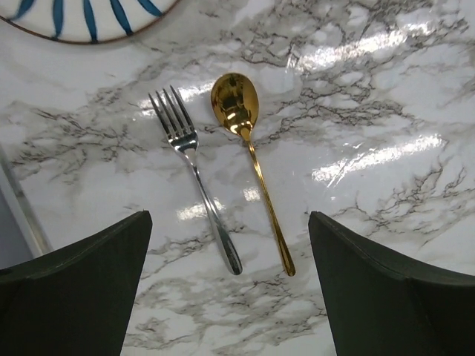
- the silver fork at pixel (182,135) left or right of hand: Left.
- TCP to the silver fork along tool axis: 4.6 inches.
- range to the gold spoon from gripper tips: 4.6 inches.
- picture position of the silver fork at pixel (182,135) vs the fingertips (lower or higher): Higher.
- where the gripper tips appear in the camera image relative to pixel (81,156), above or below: Below.
